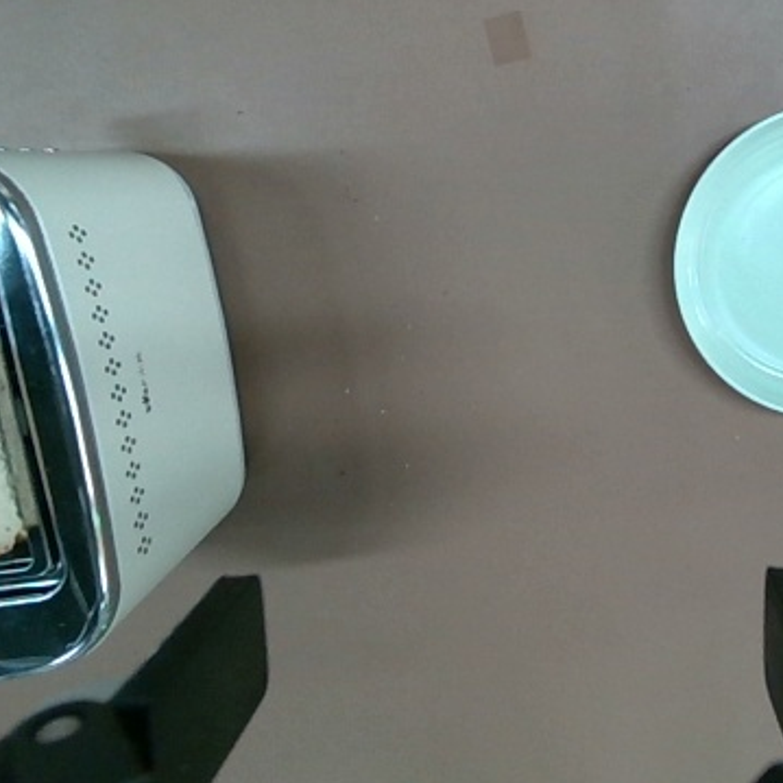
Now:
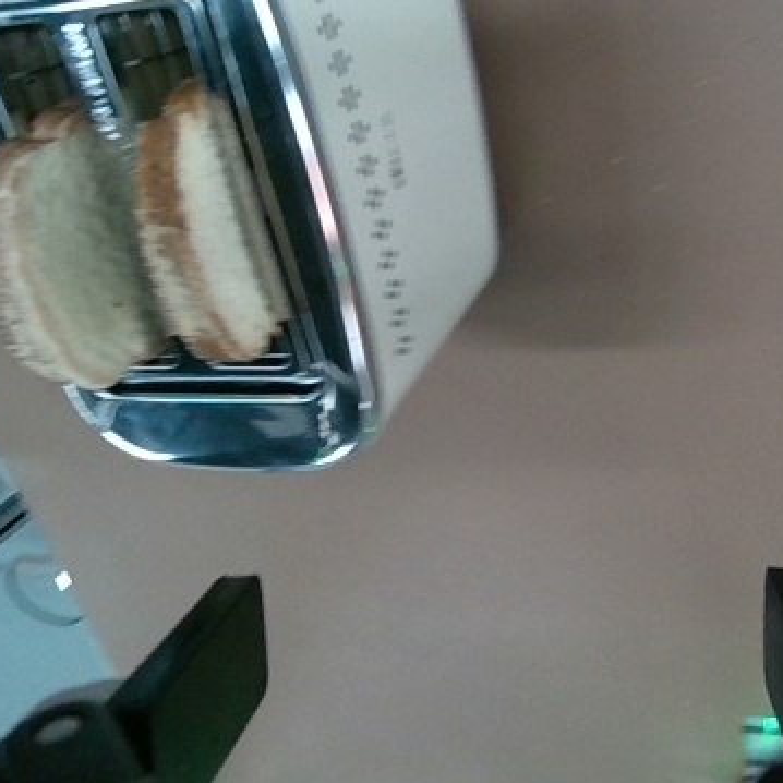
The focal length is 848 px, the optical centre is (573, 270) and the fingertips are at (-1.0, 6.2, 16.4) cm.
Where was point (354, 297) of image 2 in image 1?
[98, 501]
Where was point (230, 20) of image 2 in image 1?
[8, 284]
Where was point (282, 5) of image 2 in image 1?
[53, 273]
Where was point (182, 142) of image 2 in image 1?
out of view
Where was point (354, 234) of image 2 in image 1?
[103, 448]
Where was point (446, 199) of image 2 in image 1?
[191, 420]
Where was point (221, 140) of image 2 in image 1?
out of view
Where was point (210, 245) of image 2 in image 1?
out of view
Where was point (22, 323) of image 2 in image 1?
out of view
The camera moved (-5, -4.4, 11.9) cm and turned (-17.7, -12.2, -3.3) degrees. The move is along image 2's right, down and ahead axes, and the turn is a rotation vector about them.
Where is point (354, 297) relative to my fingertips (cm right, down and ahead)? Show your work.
In image 1: (98, 501)
Lens distortion: small
Corrected for the turn = (98, 501) rotated by (17.7, 12.2, 3.3) degrees = (320, 205)
Disparity in y = 205 − 297 = -92 px
Pixels from centre = 205 − 270 = -65 px
Depth = (focal length × move down − pixels from centre × move ahead) / disparity = (848 × (-4.4) − (-65) × 11.9) / (-92) = (-3731.2 − (-773.5)) / (-92) = -2957.7 / (-92) = 32.1 cm
Right of the camera = (x − centre x) × depth / focal length = (354 − 573) × 32.1 / 848 = -8.3 cm
Down from the camera = (y − centre y) × depth / focal length = (297 − 270) × 32.1 / 848 = 1.0 cm
Offset = (right, down, depth) − fingertips = (-8.3, 1.0, 32.1) − (-1.0, 6.2, 16.4) = (-7.3, -5.2, 15.7) cm
Is that point where the fingertips would close? no
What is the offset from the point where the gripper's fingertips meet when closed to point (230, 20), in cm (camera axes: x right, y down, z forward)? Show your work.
In image 1: (8, 284)
Lens distortion: small
Corrected for the turn = (8, 284) rotated by (17.7, 12.2, 3.3) degrees = (228, 1)
Disparity in y = 1 − 20 = -19 px
Pixels from centre = 1 − 270 = -269 px
Depth = (focal length × move down − pixels from centre × move ahead) / disparity = (848 × (-4.4) − (-269) × 11.9) / (-19) = (-3731.2 − (-3201.1)) / (-19) = -530.1 / (-19) = 27.9 cm
Right of the camera = (x − centre x) × depth / focal length = (230 − 573) × 27.9 / 848 = -11.3 cm
Down from the camera = (y − centre y) × depth / focal length = (20 − 270) × 27.9 / 848 = -8.2 cm
Offset = (right, down, depth) − fingertips = (-11.3, -8.2, 27.9) − (-1.0, 6.2, 16.4) = (-10.3, -14.4, 11.5) cm
Is that point where the fingertips would close? no
